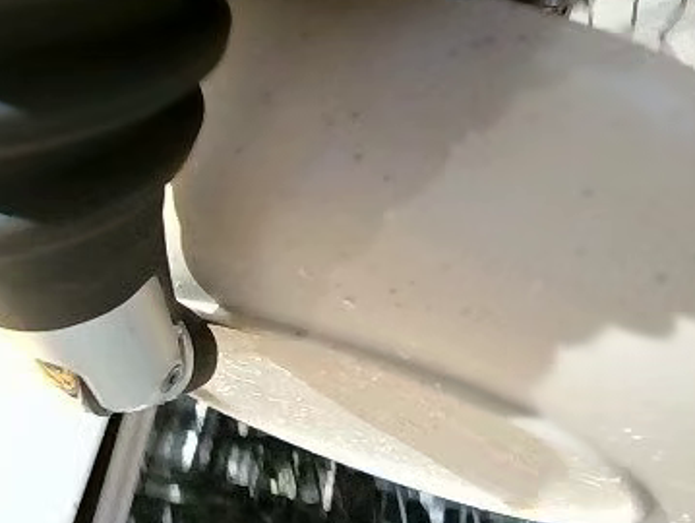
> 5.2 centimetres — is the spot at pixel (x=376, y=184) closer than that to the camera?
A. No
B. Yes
A.
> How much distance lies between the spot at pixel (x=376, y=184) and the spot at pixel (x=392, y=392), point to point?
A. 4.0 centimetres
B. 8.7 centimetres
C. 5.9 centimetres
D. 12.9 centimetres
A.
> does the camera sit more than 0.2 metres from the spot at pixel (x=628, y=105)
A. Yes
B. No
B.
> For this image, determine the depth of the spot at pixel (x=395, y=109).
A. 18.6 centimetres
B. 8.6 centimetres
B.
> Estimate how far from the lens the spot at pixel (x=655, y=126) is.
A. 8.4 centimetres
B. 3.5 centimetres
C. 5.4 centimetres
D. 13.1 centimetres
A.
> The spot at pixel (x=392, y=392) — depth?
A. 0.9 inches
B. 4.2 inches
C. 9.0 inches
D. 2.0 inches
B.
